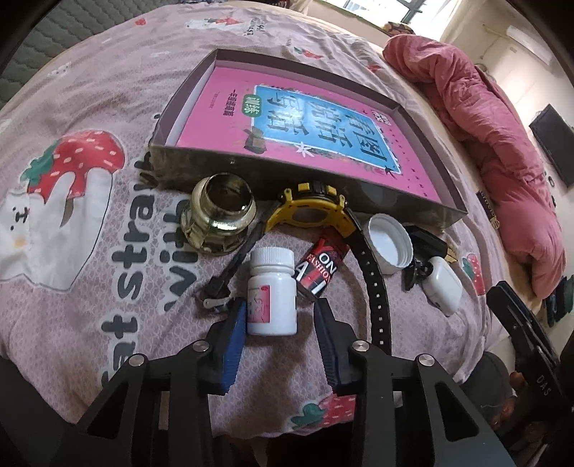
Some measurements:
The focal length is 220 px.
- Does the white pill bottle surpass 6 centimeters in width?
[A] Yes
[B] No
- B
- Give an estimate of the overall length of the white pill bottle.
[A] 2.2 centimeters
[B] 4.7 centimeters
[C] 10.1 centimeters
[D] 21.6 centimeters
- B
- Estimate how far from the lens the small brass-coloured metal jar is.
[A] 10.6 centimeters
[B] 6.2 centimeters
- A
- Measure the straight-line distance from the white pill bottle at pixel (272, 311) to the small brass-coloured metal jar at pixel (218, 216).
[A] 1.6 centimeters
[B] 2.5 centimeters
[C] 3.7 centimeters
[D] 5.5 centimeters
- D
